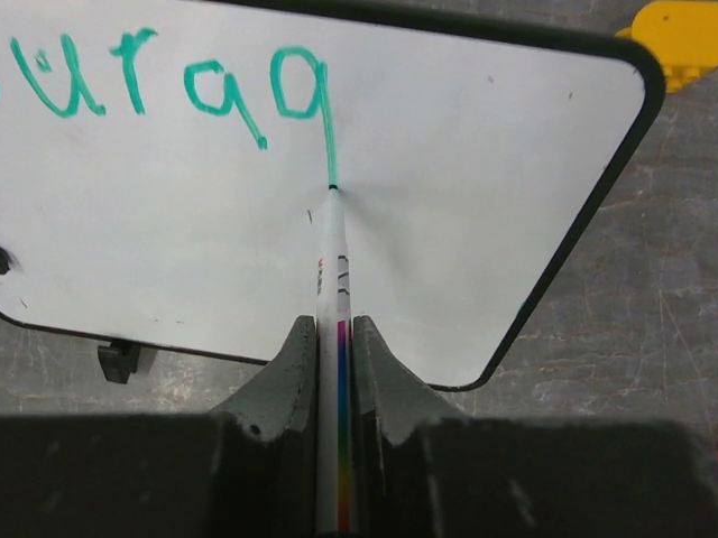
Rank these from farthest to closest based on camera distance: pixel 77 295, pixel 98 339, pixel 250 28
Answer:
pixel 98 339 > pixel 77 295 > pixel 250 28

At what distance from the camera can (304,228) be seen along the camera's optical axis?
20.7 centimetres

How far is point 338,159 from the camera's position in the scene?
178mm

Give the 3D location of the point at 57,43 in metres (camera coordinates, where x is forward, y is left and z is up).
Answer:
(0.153, 0.098, 0.073)

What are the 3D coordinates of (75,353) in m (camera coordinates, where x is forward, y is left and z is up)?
(0.315, 0.189, -0.056)

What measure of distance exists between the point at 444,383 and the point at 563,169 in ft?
0.508

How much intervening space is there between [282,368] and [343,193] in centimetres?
10.2

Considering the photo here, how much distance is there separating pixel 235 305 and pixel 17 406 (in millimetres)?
191

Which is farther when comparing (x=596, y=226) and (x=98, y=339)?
(x=596, y=226)

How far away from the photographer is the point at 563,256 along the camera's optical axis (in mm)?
205

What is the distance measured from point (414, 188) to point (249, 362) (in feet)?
0.552

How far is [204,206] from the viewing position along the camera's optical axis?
0.204m

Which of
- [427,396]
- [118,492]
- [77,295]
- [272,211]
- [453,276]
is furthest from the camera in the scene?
[77,295]

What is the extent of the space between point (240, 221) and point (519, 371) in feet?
0.677

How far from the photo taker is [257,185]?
19.2 cm

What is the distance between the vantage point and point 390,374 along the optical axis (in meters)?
0.097

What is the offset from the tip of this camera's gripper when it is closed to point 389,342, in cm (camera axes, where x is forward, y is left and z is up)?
(11.4, -2.3, -2.2)

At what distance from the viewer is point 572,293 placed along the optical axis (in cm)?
31.5

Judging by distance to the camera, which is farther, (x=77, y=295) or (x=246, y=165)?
(x=77, y=295)

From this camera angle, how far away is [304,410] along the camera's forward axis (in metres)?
0.081

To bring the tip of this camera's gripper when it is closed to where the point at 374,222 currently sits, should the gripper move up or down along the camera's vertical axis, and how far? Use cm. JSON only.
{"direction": "up", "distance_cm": 3.7}

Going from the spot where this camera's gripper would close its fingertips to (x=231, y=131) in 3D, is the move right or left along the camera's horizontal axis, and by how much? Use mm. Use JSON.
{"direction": "left", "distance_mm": 40}

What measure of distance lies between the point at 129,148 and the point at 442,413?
0.163m

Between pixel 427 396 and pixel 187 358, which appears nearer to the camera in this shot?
pixel 427 396

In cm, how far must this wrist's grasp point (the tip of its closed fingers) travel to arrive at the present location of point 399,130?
7.1

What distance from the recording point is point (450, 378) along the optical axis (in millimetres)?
282

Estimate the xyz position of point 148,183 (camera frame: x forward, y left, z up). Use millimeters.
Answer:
(197, 87, 35)
